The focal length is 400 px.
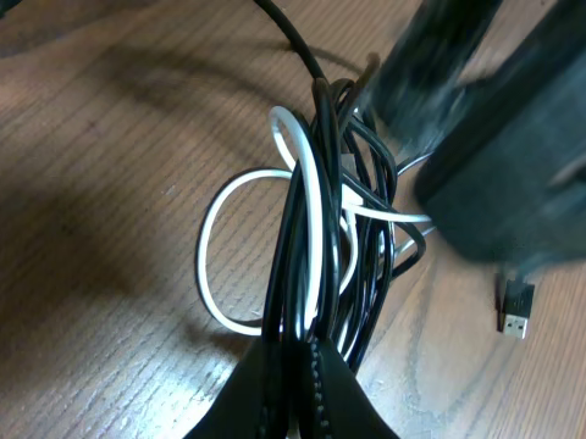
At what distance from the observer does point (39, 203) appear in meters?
0.133

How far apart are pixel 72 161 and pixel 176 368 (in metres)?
0.084

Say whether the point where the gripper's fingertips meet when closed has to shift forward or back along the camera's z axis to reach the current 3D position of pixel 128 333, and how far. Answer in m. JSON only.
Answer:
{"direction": "forward", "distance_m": 0.046}

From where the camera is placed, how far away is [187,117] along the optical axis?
16.2cm

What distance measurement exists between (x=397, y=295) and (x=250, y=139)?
10.8 cm

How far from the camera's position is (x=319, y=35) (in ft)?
0.656

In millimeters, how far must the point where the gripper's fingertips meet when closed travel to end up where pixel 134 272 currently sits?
77

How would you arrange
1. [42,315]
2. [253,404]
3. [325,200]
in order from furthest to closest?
[42,315] → [325,200] → [253,404]

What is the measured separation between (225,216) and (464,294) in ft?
0.495

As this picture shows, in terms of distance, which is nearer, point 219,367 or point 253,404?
point 253,404

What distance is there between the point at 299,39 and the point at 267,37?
1.6cm

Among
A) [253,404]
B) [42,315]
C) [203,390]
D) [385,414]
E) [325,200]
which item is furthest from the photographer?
[385,414]

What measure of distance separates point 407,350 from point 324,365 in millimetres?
142

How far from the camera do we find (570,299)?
0.286 m

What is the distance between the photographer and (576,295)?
290 millimetres

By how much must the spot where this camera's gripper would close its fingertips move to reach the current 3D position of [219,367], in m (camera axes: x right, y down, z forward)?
(-0.028, 0.025, 0.061)

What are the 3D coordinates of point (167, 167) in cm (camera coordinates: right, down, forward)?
(-4.9, -2.0, 15.5)

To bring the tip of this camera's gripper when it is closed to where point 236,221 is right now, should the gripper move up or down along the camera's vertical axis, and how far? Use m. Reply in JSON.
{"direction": "up", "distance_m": 0.033}

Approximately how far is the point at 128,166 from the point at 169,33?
2.33 inches

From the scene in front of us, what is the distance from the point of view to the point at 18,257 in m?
0.128

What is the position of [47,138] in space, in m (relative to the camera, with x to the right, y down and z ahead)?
(-0.085, -0.028, 0.136)

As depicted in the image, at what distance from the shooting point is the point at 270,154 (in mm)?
178

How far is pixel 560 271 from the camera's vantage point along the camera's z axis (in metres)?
0.283

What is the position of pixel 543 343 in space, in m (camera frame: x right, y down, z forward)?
(0.168, 0.083, 0.263)

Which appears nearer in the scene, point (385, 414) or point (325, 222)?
point (325, 222)

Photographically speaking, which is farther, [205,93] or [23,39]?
[205,93]

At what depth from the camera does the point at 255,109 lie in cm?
17.8
